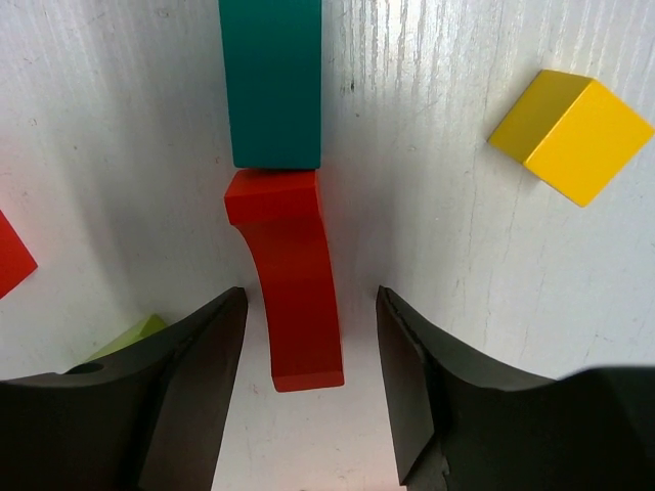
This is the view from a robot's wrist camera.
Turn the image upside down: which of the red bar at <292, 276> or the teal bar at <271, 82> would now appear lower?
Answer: the teal bar
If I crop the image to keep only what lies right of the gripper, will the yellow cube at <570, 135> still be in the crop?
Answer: yes
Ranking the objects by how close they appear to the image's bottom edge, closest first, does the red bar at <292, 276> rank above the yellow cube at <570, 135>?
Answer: yes
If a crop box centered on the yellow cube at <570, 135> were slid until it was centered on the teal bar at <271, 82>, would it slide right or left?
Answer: left
